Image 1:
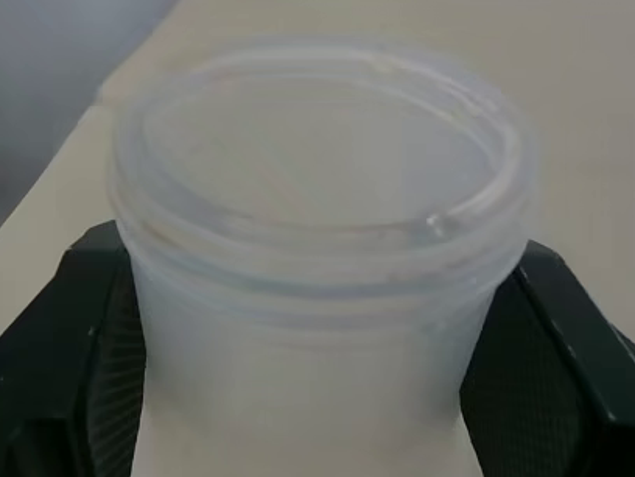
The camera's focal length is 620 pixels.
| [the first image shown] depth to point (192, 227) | 6.3 cm. |
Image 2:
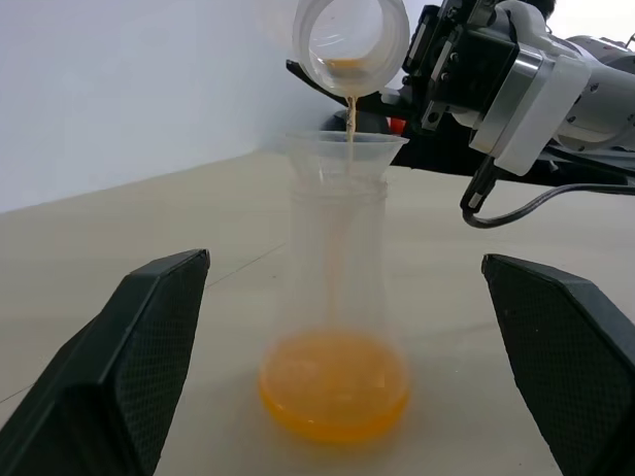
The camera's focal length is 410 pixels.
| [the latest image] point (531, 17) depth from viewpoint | 19.3 cm. |
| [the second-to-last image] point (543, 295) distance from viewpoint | 7.2 cm. |
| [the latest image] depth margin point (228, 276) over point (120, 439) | 32.5 cm. |
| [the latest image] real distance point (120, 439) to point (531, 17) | 23.2 cm. |
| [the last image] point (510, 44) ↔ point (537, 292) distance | 14.5 cm. |
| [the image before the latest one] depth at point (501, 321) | 7.5 cm. |
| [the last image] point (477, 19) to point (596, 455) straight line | 18.4 cm. |
